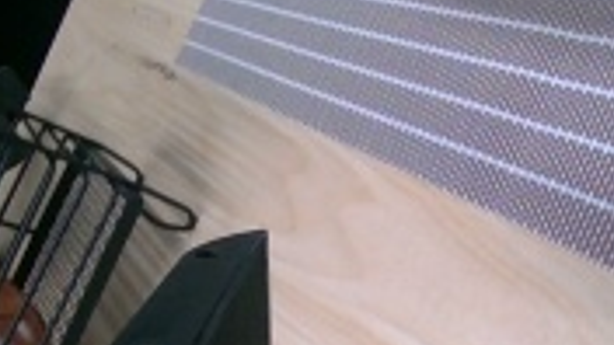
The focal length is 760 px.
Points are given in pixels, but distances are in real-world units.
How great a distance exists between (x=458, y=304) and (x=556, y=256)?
31 mm

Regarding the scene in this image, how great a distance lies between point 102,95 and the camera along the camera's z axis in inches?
17.69

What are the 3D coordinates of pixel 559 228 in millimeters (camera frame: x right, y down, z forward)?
(62, 14, 179)

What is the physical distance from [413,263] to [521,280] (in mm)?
39

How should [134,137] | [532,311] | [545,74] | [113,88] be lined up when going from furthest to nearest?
[113,88]
[134,137]
[545,74]
[532,311]

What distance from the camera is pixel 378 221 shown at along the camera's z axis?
0.761 feet

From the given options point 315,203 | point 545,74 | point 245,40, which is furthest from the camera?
point 245,40

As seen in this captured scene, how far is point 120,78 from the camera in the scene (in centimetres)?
43.7

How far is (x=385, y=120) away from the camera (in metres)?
0.245

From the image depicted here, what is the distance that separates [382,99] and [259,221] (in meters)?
0.067

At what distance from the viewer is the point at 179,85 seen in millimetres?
375

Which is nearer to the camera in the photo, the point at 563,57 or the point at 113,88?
the point at 563,57

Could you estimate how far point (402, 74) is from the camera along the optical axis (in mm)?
247

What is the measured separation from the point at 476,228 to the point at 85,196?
0.259 metres

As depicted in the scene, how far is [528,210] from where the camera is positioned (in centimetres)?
18.8

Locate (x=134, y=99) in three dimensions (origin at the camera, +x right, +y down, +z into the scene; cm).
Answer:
(-8.8, -3.7, 41.2)

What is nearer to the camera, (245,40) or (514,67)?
(514,67)

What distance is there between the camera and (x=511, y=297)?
184mm

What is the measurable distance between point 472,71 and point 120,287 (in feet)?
0.664

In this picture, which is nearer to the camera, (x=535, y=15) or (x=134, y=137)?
(x=535, y=15)

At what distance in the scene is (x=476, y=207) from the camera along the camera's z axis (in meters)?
0.203

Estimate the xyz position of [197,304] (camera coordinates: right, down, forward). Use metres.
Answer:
(-0.011, 0.014, 0.082)

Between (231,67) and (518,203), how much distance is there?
0.178 m
